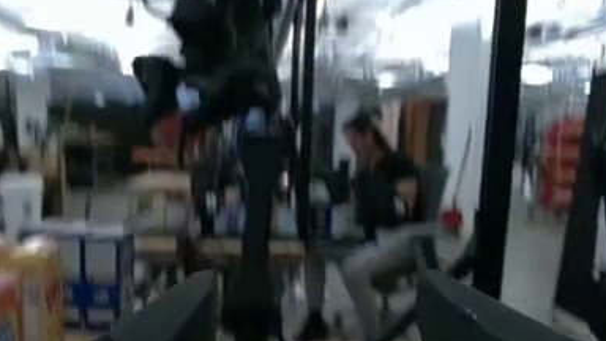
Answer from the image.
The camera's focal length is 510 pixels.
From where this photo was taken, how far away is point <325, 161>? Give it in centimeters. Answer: about 315.3 centimeters
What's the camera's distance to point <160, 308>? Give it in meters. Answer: about 0.082 meters
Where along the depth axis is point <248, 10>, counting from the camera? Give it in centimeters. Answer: about 59.2 centimeters
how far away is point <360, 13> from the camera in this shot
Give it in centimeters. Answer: about 441.6 centimeters
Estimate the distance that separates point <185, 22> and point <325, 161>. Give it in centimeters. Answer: about 262.5 centimeters
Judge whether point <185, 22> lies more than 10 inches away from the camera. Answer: yes
